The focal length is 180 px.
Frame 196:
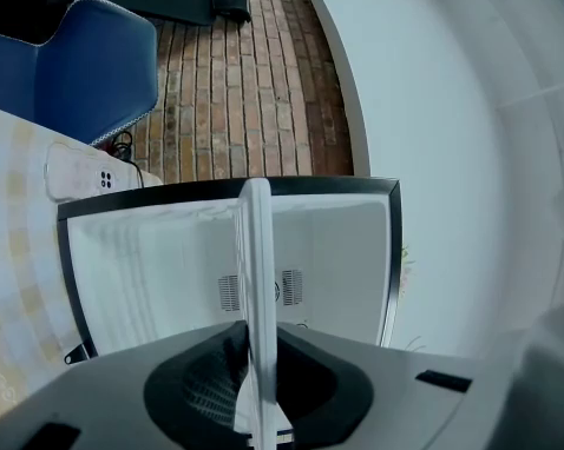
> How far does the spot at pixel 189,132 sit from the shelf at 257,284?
0.688m
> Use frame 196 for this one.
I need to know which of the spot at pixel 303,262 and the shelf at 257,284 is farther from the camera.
The spot at pixel 303,262
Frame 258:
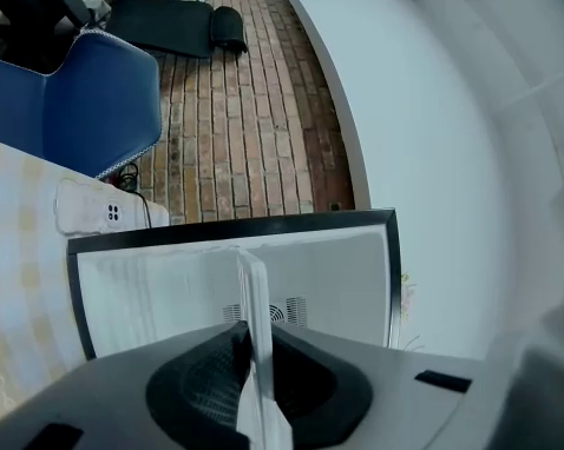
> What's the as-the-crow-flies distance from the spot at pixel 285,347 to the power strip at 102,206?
0.404m
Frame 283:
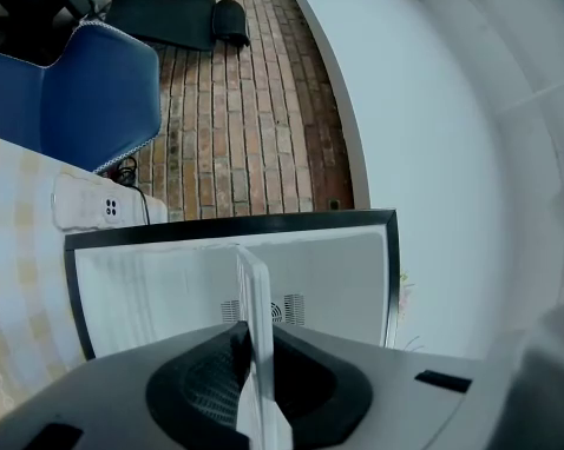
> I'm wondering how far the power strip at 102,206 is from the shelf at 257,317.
0.384m
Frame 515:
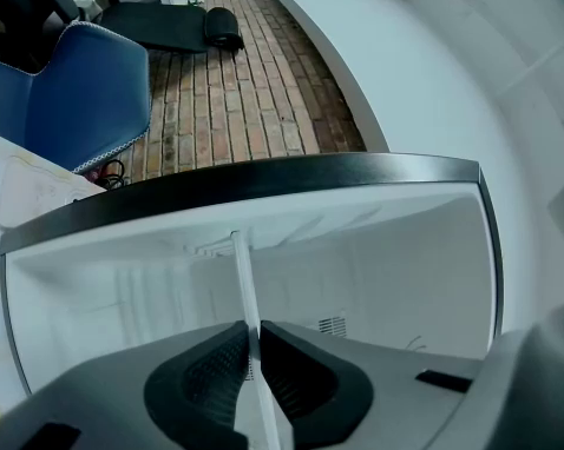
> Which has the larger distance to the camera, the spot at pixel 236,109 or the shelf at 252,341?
The spot at pixel 236,109
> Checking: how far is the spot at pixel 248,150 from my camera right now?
0.563m
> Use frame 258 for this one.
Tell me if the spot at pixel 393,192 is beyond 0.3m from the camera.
Yes
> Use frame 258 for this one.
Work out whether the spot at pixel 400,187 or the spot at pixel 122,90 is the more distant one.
The spot at pixel 400,187
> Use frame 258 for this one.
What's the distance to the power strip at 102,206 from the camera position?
0.243m
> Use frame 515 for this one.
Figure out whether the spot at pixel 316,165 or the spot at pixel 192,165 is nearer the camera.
The spot at pixel 316,165
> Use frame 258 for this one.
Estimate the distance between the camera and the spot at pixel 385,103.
0.638m
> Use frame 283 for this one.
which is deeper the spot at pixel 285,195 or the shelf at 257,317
The spot at pixel 285,195
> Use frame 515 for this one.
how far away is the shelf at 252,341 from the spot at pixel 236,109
0.724m
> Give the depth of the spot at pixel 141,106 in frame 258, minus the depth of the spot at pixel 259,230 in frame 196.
0.265m
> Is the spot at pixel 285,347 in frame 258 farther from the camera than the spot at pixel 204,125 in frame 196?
No
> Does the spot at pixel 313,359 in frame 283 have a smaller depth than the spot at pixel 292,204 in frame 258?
Yes
